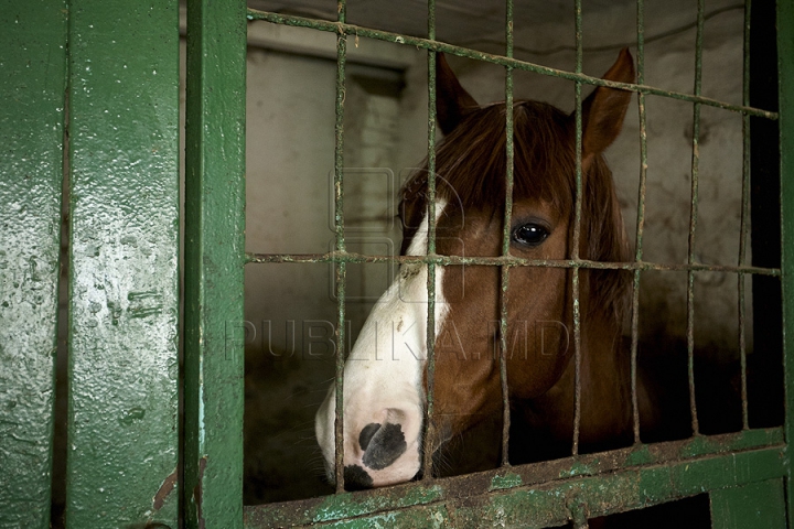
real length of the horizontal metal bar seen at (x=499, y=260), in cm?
78.0 cm
